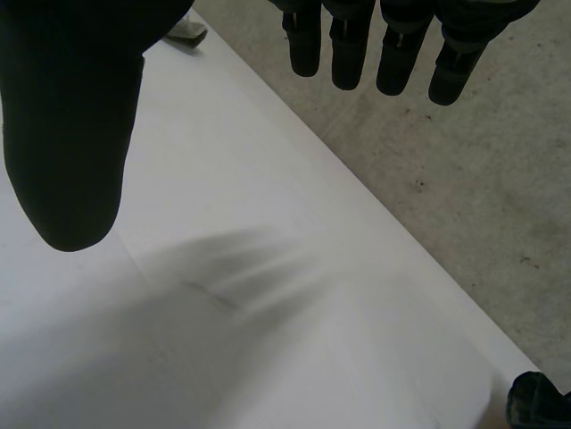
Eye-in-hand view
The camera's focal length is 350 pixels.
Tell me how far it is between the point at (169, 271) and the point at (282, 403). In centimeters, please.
Approx. 10.2 centimeters

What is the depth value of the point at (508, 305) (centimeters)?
Approx. 57.7 centimeters

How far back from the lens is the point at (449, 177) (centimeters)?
Approx. 60.9 centimeters

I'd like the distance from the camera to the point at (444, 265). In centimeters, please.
Approx. 62.4 centimeters

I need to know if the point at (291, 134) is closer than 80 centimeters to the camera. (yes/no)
Yes

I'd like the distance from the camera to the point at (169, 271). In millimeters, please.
Approx. 216 millimeters

